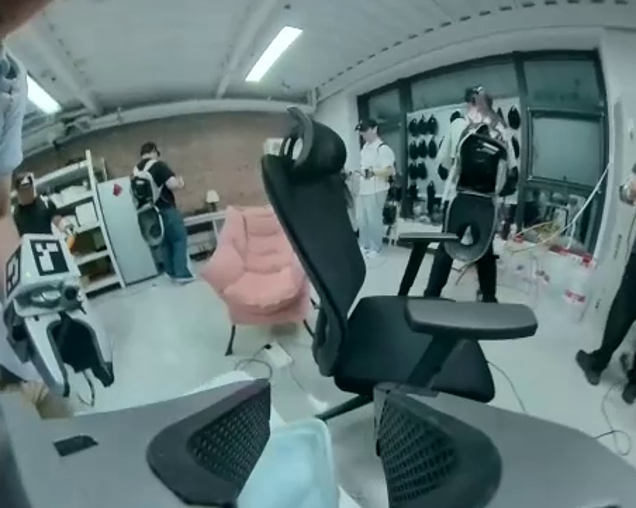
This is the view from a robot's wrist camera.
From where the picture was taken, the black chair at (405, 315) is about 13.8 in away.
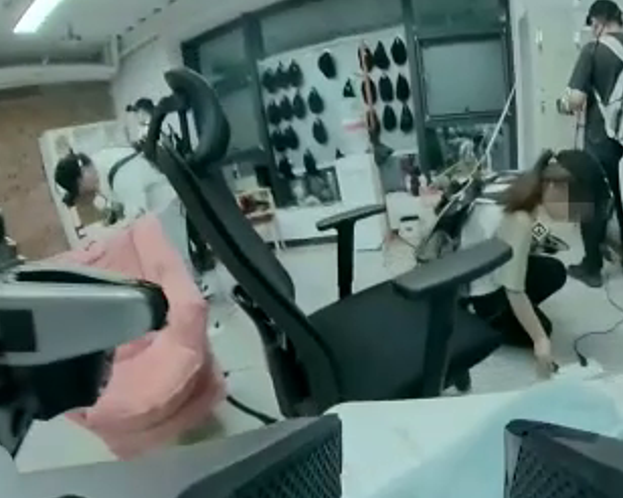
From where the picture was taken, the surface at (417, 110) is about 105.6 in away.
